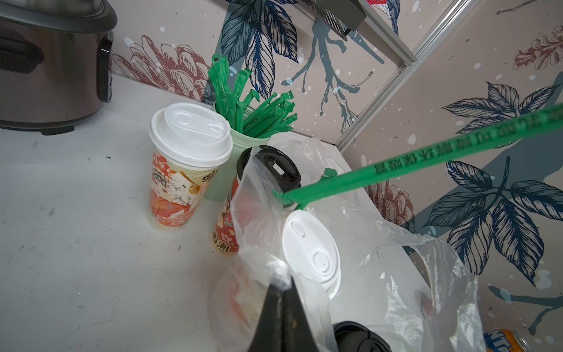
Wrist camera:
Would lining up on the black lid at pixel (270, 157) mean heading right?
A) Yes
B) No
B
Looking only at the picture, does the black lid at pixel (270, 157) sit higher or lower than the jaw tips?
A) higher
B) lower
A
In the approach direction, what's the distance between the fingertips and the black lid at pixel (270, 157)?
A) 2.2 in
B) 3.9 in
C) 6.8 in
C
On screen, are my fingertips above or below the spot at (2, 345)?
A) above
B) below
A
